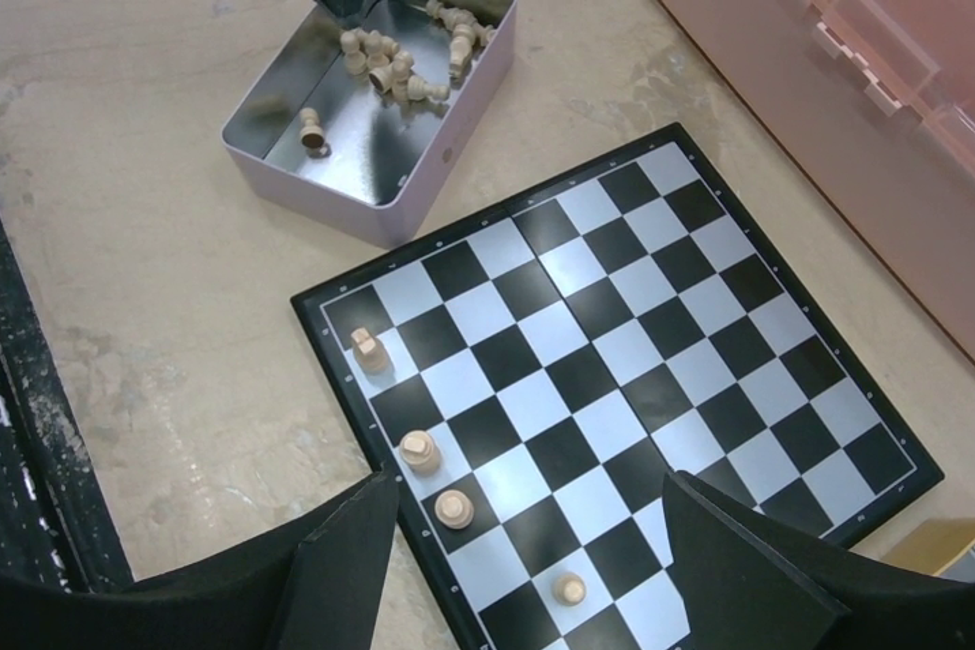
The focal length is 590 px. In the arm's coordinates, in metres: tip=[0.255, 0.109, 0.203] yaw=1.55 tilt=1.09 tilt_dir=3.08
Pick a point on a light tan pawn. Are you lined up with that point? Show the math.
Light tan pawn: at (420, 449)
Where the gripper would land if lowered straight down: (504, 520)
Gap right in the image: about -0.044 m
Gap up in the image: about 0.034 m
Image right, in the arm's axes = (cos(yaw), sin(yaw)) = (cos(1.55), sin(1.55)) = (0.021, 1.000)
Image up, in the arm's axes = (-sin(yaw), cos(yaw)) = (-1.000, 0.021)
Move = gap right * image right + gap up * image up = -0.044 * (0.021, 1.000) + 0.034 * (-1.000, 0.021) = (-0.035, -0.043) m
New position = tip + move = (0.255, 0.109) + (-0.035, -0.043) = (0.220, 0.066) m
Distance to move = sqrt((-0.035)^2 + (-0.043)^2) = 0.055 m
Lined up (within 0.02 m)? 0.055 >= 0.02, so no
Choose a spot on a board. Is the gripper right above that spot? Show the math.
Board: at (599, 326)
Where the gripper would land if lowered straight down: (504, 520)
Gap right in the image: about 0.056 m
Gap up in the image: about 0.111 m
Image right, in the arm's axes = (cos(yaw), sin(yaw)) = (cos(1.55), sin(1.55)) = (0.021, 1.000)
Image up, in the arm's axes = (-sin(yaw), cos(yaw)) = (-1.000, 0.021)
Move = gap right * image right + gap up * image up = 0.056 * (0.021, 1.000) + 0.111 * (-1.000, 0.021) = (-0.110, 0.058) m
New position = tip + move = (0.255, 0.109) + (-0.110, 0.058) = (0.145, 0.167) m
Distance to move = sqrt((-0.110)^2 + 0.058^2) = 0.124 m
Lined up (within 0.02 m)? 0.124 >= 0.02, so no
